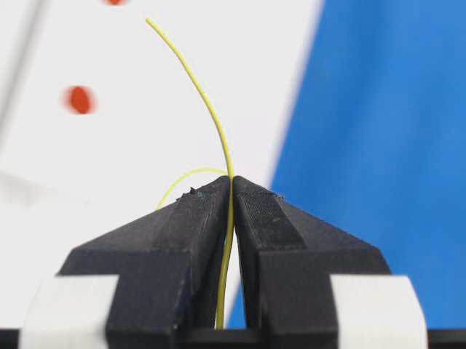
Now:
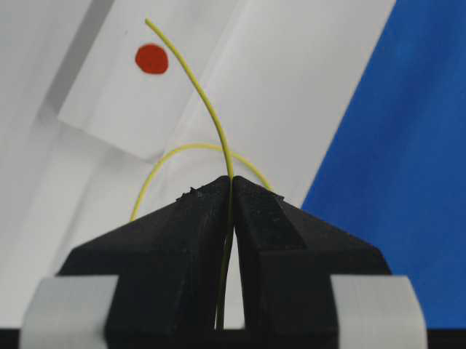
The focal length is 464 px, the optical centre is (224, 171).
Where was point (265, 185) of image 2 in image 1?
hidden
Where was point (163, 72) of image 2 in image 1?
[90, 111]
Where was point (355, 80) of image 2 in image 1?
[289, 95]
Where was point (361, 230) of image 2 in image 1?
hidden
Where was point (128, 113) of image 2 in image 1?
[60, 155]
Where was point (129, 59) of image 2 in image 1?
[55, 101]
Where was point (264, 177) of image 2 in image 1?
hidden
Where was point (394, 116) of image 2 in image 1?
[334, 126]
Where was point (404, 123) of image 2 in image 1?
[346, 131]
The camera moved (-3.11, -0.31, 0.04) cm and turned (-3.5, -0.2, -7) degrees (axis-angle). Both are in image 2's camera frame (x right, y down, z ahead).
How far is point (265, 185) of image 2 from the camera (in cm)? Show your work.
Match in image 1: hidden, so can't triangulate
Depth by eye ≈ 26.6 cm
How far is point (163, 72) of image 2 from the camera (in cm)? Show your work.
Match in image 1: (90, 111)
Lens distortion: small
With the camera's turn undone = (90, 111) rotated by (3.5, 0.2, 7) degrees = (100, 66)
Parallax in x = 100 - 163 = -63 px
Pixels from centre = 100 - 224 = -124 px
Depth = (focal length · move right - pixels from centre · move ahead) / parallax = (464 · (-3.11) - (-124) · 0.04) / (-63) = (-1443.04 - (-4.96)) / (-63) = -1438.08 / (-63) = 22.8 cm
